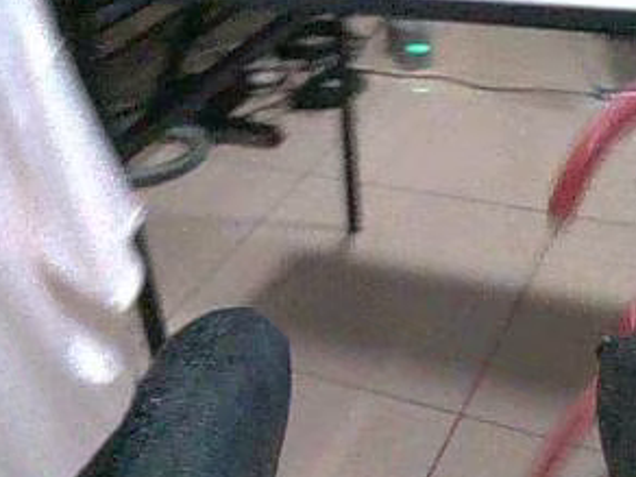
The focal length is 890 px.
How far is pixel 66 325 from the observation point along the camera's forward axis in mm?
808

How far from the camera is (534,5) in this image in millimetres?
699

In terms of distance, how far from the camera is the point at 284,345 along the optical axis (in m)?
0.097

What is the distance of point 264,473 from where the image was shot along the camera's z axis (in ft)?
0.251

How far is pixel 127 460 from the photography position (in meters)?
0.069

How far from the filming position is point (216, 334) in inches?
3.59

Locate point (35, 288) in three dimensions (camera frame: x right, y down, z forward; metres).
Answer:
(-0.246, 0.045, 0.782)

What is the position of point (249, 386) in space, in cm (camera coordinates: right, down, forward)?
(-0.6, 1.4, 8.1)

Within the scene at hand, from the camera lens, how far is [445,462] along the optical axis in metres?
1.162

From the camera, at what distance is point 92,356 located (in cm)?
83.0

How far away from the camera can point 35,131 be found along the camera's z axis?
0.707m
